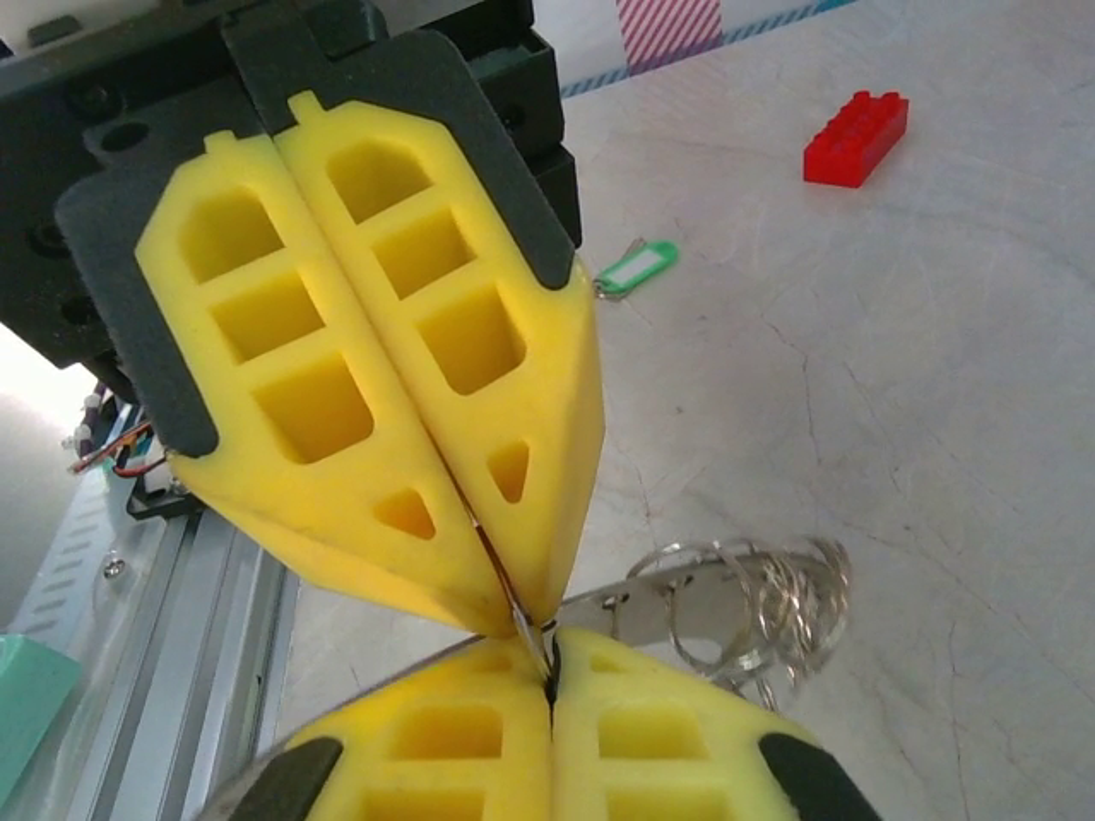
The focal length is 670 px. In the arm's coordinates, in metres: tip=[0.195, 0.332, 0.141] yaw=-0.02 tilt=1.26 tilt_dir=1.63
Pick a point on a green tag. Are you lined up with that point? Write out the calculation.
Green tag: at (621, 277)
Going straight down, the gripper lands at: (550, 666)
Error right in the picture: about 0.013 m
Error up in the picture: about 0.268 m
Picture right, in the arm's axes = (cos(yaw), sin(yaw)) = (cos(-0.02), sin(-0.02)) = (1.000, -0.020)
Picture up, in the arm's axes = (-sin(yaw), cos(yaw)) = (0.020, 1.000)
Move = error right * picture right + error up * picture up = 0.013 * (1.000, -0.020) + 0.268 * (0.020, 1.000) = (0.018, 0.268) m
Goal = tip + move = (0.195, 0.332) + (0.018, 0.268) = (0.213, 0.600) m
Length of the move = sqrt(0.018^2 + 0.268^2) = 0.269 m
Lined up (within 0.02 m)? 0.269 >= 0.02, so no
